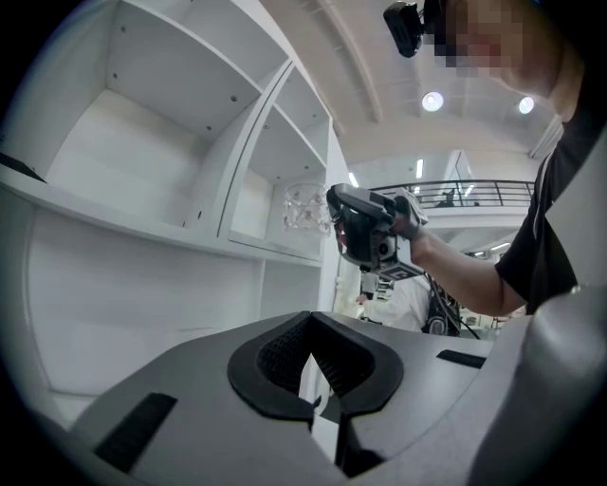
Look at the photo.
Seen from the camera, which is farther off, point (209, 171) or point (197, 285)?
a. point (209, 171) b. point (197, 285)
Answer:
b
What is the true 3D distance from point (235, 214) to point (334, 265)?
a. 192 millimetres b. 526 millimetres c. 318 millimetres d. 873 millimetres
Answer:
d
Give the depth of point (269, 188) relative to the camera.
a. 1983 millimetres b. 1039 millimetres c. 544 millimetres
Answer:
c
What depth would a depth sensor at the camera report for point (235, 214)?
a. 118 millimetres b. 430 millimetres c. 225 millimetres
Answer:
b
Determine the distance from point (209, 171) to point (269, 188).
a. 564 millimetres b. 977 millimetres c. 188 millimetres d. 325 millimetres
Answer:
d
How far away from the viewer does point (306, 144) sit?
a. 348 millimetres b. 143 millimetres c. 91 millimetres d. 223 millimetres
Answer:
a
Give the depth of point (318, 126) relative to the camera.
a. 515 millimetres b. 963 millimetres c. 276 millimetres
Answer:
a
